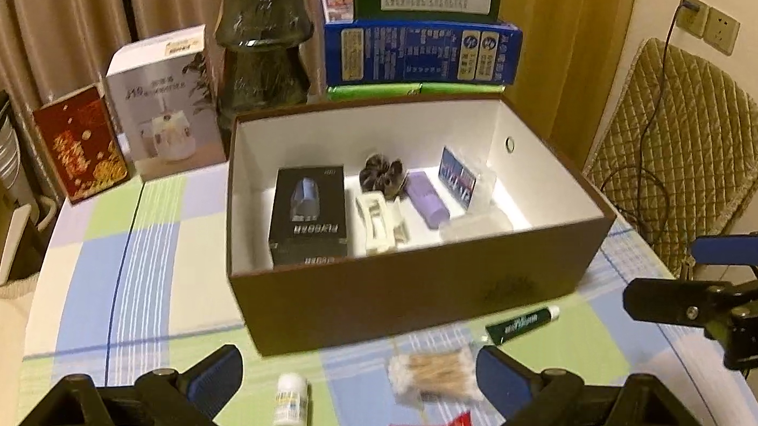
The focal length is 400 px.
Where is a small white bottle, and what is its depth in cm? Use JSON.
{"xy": [293, 403], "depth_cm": 30.1}
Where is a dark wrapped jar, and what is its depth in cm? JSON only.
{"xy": [263, 43], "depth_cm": 42.0}
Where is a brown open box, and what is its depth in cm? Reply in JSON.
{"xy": [411, 293], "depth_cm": 32.5}
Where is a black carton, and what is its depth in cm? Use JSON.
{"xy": [309, 220], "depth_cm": 41.1}
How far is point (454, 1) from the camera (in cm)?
44.6
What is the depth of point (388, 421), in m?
0.32
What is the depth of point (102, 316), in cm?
37.7
